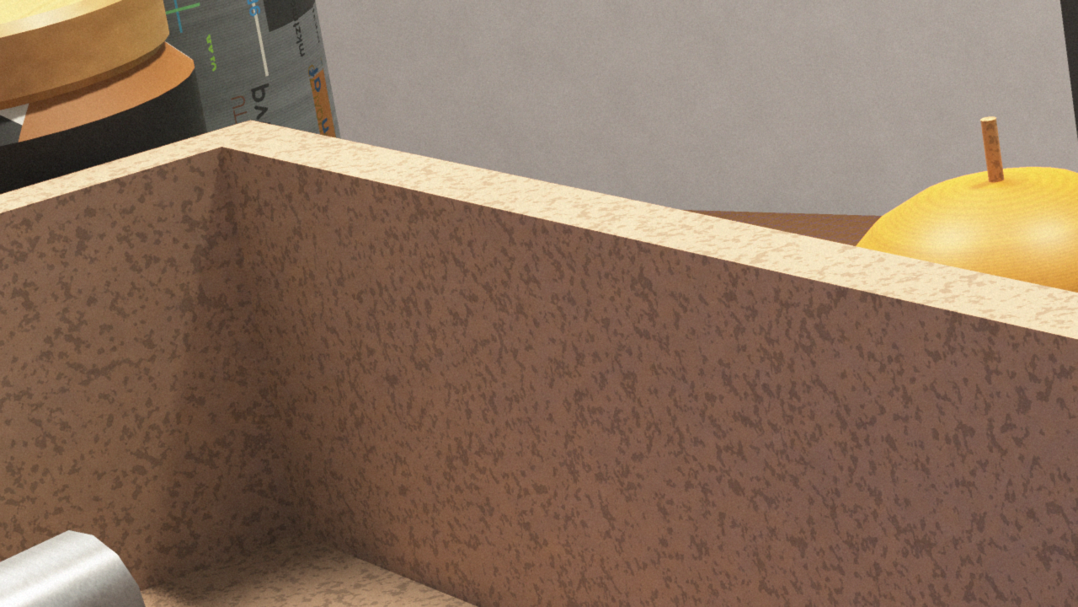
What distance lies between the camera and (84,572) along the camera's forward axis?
55.2 centimetres

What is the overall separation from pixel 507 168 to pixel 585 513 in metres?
3.801

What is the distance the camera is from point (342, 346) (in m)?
0.590

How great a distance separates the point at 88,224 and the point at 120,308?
16 millimetres

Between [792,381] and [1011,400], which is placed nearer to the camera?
[1011,400]

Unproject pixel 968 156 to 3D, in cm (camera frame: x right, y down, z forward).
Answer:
(48.0, -16.4, 391.5)

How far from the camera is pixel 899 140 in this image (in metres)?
3.964

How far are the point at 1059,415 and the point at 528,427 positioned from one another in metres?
0.131

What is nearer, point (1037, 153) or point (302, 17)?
point (302, 17)

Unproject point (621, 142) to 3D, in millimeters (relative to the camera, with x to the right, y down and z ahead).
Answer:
(99, -194, 4209)

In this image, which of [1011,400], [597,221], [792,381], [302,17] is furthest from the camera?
[302,17]

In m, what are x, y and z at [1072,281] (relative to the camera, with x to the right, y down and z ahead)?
(0.082, -0.003, 0.537)

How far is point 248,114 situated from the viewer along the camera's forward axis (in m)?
0.706

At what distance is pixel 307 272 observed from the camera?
0.593 metres

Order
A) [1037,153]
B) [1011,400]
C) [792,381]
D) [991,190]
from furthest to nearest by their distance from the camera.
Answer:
[1037,153] → [991,190] → [792,381] → [1011,400]

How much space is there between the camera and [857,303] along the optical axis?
0.460 m

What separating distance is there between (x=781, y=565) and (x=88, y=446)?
0.155 meters

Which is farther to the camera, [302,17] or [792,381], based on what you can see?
[302,17]

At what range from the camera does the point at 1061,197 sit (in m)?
0.549

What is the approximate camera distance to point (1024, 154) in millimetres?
3869

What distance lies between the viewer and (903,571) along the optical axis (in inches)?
18.47

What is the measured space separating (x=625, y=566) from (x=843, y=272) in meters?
0.082

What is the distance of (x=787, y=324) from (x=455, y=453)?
0.345 feet
